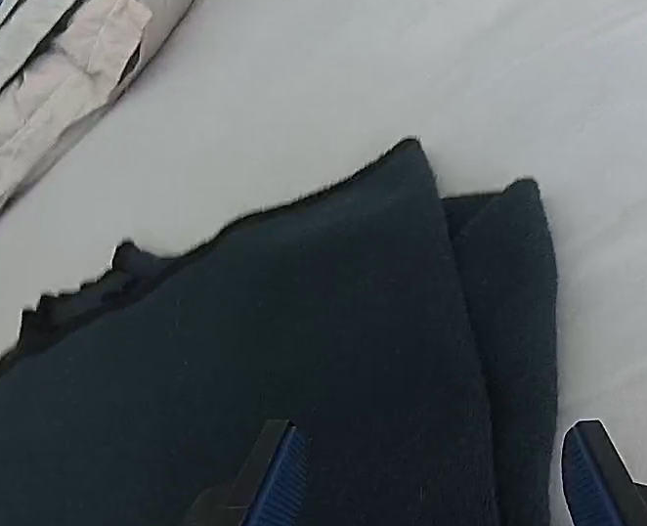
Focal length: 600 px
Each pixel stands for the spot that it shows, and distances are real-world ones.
pixel (7, 193) ↔ pixel (132, 181) distance = 33.6 centimeters
pixel (7, 193) depth = 65.2 centimeters
pixel (138, 300) depth estimate = 27.2 centimeters
lens-to-pixel (132, 181) distance = 42.1 centimeters
spatial distance pixel (138, 300) to pixel (431, 133) = 15.1 centimeters
lens-to-pixel (354, 307) distance = 18.8 centimeters
sensor-to-pixel (431, 133) distance = 24.9 centimeters
